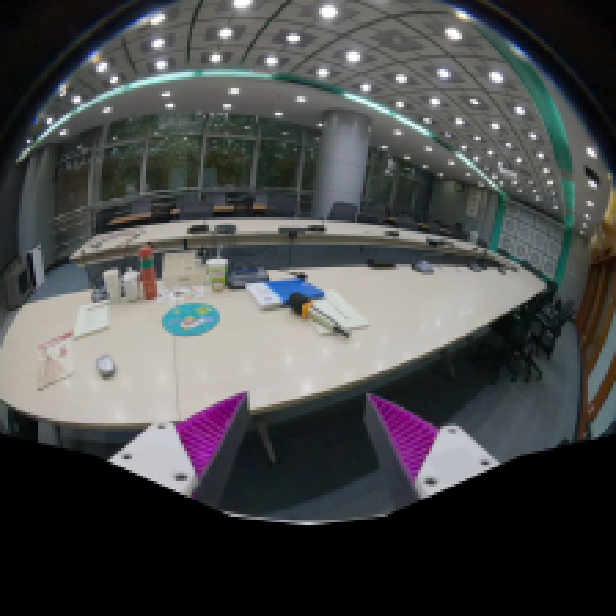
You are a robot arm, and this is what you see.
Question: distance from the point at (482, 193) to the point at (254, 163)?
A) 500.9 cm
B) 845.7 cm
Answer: B

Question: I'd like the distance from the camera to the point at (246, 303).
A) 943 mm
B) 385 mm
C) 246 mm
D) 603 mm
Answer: A

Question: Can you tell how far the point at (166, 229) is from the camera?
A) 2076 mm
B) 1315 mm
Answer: A

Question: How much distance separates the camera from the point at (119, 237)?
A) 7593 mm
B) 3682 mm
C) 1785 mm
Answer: C

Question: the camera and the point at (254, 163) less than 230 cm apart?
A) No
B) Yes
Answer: A

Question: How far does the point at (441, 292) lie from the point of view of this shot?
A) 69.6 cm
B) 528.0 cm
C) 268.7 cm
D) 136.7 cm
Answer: D

